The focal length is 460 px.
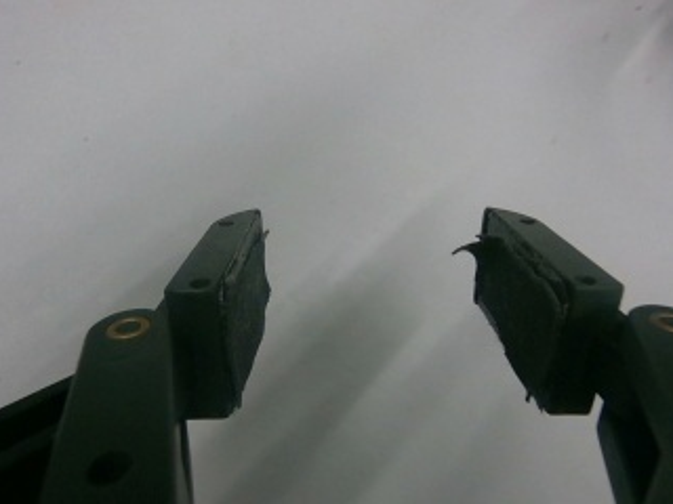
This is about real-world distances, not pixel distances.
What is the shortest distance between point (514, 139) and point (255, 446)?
0.407 feet

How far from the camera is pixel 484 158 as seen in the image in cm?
14.9

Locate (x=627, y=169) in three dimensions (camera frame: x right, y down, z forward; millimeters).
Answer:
(100, -29, 155)

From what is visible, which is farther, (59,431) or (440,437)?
(440,437)

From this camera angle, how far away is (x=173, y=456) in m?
0.051

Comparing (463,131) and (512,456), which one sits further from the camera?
(463,131)

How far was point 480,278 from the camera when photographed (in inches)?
4.24

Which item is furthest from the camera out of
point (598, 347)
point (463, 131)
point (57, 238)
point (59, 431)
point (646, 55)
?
point (646, 55)

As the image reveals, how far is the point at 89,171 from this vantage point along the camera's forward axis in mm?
131

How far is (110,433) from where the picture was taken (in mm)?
53

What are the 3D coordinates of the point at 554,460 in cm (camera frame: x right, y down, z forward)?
(5.9, 5.7, 12.2)

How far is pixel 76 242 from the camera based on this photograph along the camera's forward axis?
12.4 cm

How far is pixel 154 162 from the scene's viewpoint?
13.4 cm

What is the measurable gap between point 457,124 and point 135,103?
0.102 meters

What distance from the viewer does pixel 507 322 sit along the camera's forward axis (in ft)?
0.305

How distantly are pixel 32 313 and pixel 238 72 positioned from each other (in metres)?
0.092

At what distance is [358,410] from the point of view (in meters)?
0.119

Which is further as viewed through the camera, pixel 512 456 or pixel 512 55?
pixel 512 55

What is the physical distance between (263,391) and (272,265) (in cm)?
3.4

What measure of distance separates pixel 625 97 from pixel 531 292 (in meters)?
0.124

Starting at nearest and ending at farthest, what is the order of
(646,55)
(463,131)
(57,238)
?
(57,238) → (463,131) → (646,55)

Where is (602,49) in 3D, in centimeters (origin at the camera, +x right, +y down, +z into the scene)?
(10.1, -7.7, 17.1)

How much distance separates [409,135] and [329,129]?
0.026 m
